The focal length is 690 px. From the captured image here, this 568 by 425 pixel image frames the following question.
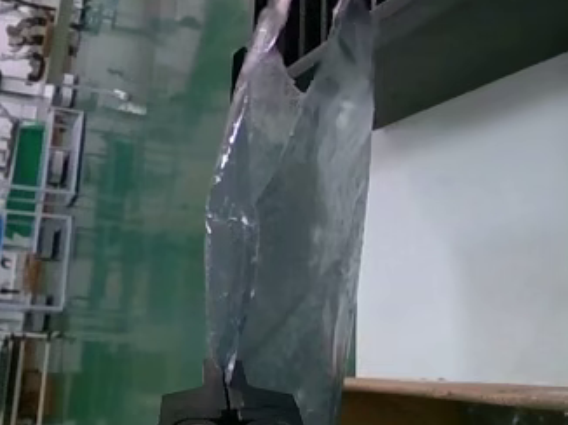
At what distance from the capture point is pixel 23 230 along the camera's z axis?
6485 mm

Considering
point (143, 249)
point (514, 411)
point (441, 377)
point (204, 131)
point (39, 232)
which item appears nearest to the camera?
point (514, 411)

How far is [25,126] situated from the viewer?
6.49 metres

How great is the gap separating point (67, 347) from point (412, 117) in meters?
6.13

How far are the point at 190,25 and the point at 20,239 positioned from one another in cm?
331.7

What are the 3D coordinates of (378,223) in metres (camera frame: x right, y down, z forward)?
(0.092, 0.010, 0.701)

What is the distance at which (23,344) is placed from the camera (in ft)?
20.62

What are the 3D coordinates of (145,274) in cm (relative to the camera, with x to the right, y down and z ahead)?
(-88.5, 39.1, 435.4)

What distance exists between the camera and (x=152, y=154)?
4.62m

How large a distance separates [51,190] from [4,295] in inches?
43.35

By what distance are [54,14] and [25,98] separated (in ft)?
8.14

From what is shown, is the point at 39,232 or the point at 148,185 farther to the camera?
the point at 39,232

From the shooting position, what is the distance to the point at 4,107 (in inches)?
268.68

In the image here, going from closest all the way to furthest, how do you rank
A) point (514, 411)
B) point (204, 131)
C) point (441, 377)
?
point (514, 411) → point (441, 377) → point (204, 131)

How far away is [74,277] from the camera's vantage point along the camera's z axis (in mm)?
6461

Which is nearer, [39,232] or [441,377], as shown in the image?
[441,377]

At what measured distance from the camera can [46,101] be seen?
22.621 ft

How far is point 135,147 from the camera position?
16.576 feet

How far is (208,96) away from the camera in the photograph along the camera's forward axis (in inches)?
147.21

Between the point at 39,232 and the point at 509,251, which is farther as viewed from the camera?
the point at 39,232

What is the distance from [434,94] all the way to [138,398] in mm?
3832

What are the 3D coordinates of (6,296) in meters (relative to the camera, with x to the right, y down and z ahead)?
(-2.647, 0.814, 6.372)

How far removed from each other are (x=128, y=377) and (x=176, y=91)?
6.040 ft
